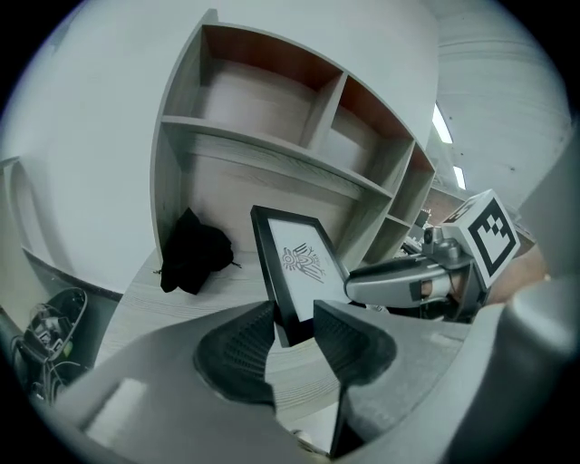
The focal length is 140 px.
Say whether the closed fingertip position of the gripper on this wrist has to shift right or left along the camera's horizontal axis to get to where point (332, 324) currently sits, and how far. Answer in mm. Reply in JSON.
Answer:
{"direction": "right", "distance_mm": 18}

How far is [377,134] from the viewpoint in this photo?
38.5 centimetres

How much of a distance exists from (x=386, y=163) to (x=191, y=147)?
1.949ft

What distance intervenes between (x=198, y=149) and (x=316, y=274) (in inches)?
14.89

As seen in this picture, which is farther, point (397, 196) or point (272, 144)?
point (397, 196)

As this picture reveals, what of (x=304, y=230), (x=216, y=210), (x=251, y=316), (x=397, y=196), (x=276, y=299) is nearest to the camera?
(x=251, y=316)

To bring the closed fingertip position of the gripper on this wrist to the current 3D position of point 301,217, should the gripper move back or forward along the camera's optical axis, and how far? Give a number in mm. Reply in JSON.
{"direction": "forward", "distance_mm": 64}

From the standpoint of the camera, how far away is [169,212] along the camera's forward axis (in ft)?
0.853

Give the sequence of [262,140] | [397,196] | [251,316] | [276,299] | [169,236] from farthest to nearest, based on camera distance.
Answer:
1. [397,196]
2. [169,236]
3. [262,140]
4. [276,299]
5. [251,316]

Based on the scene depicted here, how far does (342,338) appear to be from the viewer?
0.063m

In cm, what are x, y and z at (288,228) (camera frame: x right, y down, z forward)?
(-0.3, -0.5, 15.3)

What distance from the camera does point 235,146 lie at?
11.36 inches

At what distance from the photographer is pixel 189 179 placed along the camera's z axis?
30.1cm

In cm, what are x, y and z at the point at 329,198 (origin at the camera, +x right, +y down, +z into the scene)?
(13.4, -12.3, 45.8)

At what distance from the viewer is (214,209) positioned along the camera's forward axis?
1.190ft

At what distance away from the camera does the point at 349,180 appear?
1.375 feet

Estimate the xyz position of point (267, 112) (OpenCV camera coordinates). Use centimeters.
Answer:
(-6.0, -31.2, 28.3)

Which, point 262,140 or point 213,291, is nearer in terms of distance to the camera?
point 262,140

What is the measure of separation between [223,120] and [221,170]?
12.9 centimetres

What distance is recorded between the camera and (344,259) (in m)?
0.544

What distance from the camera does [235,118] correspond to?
267 millimetres

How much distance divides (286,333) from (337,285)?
0.241 feet

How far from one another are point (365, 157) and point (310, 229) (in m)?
0.441

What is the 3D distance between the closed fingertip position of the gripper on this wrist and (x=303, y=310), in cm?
1.5

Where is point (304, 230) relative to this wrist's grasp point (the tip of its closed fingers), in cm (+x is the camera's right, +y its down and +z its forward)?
(0.8, -5.6, 5.2)

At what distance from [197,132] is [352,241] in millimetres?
603
